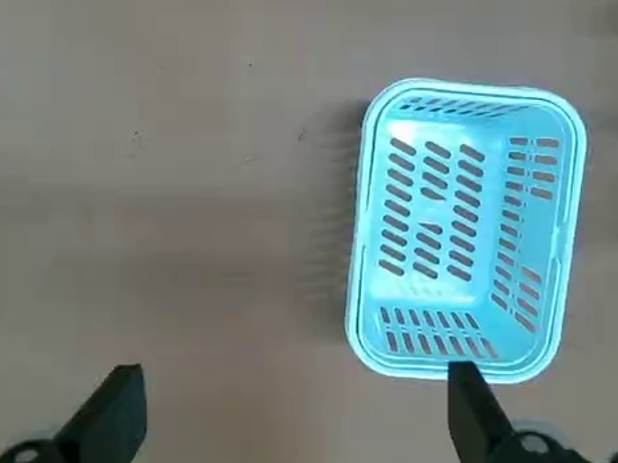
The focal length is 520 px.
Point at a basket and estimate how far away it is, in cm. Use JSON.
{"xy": [469, 232], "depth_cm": 60.7}
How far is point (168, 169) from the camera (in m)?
0.607
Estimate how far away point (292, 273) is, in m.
0.619
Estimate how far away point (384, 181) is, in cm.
60.2
